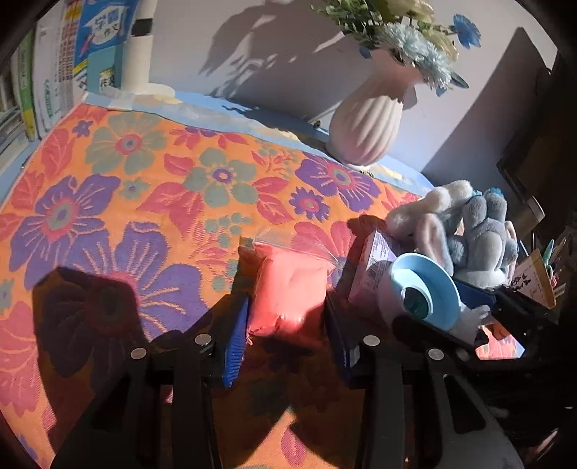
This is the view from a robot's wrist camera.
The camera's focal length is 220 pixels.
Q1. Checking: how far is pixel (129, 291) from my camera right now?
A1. Its depth is about 10.4 cm.

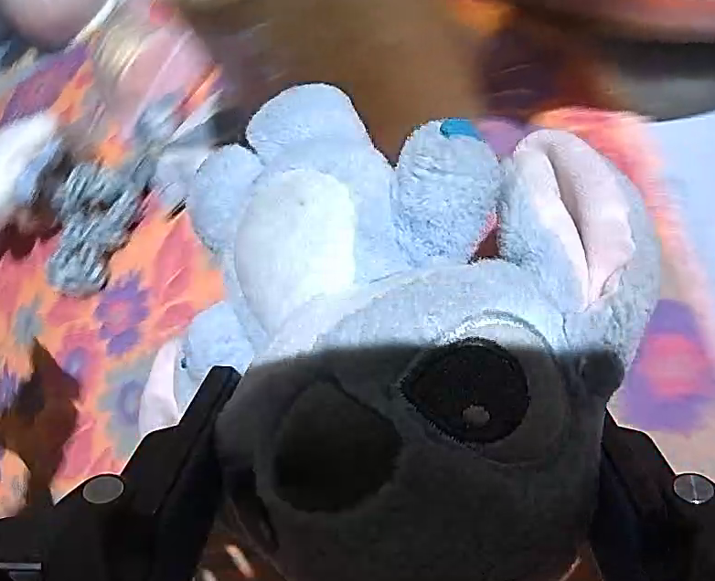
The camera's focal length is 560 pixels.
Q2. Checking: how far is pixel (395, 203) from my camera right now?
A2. Its depth is about 11.1 cm.

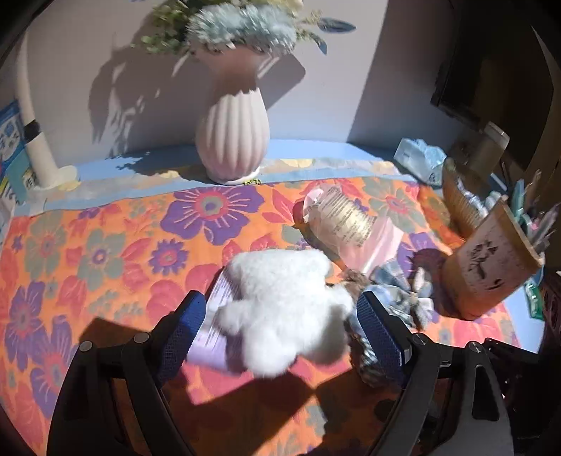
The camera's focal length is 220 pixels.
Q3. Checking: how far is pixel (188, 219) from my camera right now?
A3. Its depth is about 21.9 cm.

